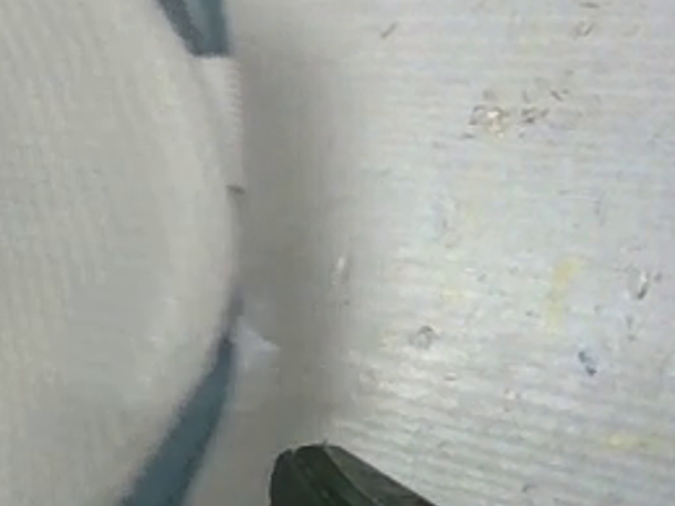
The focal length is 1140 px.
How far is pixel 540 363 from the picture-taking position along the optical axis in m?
0.221

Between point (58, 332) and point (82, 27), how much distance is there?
0.058 metres

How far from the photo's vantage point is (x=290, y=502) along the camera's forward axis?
5.79 inches

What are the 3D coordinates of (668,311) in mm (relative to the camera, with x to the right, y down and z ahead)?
(56, 11, 220)

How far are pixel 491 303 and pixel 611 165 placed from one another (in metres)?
0.033

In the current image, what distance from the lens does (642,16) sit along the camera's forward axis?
0.774 ft

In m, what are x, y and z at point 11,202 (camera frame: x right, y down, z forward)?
(-0.063, -0.010, 0.214)

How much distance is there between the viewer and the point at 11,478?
20.3 centimetres

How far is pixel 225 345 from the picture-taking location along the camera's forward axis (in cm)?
20.7

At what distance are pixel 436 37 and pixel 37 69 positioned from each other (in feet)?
0.267

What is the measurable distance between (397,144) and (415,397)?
0.051 metres

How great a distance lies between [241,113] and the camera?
0.815 ft

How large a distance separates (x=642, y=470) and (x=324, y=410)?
5.6 centimetres

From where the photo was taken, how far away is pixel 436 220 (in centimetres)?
23.3

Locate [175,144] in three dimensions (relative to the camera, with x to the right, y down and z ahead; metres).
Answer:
(-0.029, -0.020, 0.206)

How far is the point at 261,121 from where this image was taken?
9.72 inches

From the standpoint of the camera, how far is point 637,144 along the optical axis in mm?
229
